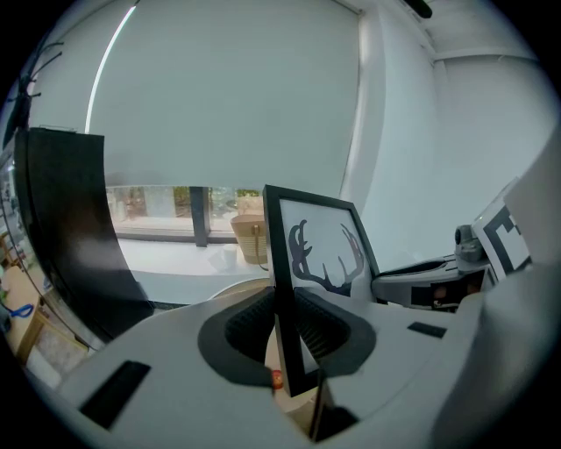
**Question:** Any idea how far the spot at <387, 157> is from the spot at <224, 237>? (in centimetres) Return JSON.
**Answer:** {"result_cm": 111.1}

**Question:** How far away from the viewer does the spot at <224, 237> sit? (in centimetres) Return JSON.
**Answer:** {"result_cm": 83.0}

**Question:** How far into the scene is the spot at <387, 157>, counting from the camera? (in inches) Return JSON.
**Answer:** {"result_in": 23.3}

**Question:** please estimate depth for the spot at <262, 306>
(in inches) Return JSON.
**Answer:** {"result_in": 3.4}

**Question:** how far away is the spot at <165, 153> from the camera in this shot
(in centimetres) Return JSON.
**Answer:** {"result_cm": 47.1}

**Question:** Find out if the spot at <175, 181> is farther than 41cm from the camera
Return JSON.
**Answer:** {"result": true}

